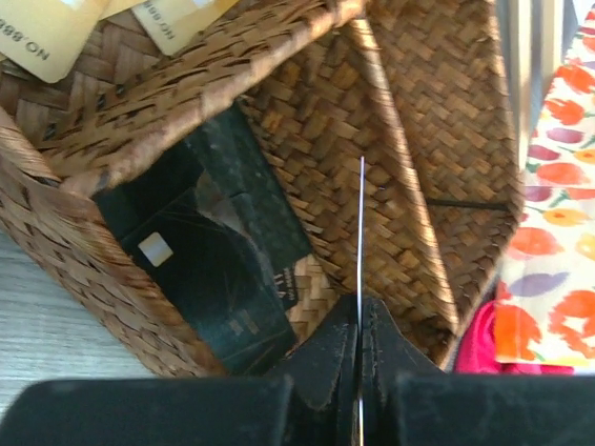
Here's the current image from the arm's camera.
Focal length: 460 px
* **the card @ column 39, row 31 distance from viewpoint:** 5.2 inches
* **the pink cloth @ column 475, row 360 horizontal side vs hand:** right
* **the card @ column 39, row 31 offset left or right:** left by 3.7 inches
* **estimated depth of the pink cloth @ column 475, row 360:** 16.3 inches
